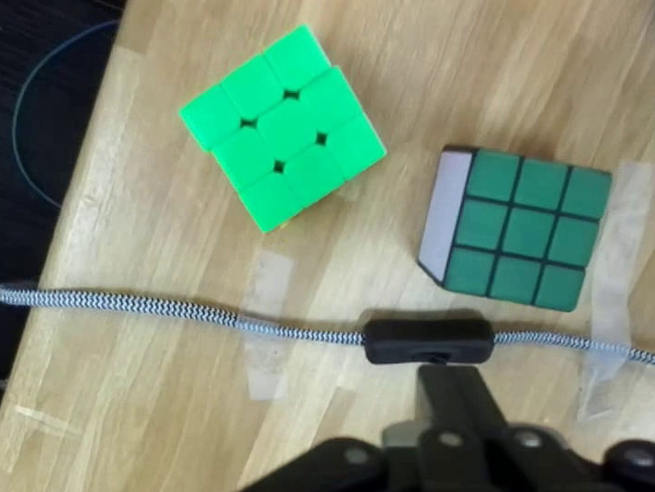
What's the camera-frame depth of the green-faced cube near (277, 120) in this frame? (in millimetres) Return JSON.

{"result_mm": 243}

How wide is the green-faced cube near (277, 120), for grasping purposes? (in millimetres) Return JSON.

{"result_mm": 55}

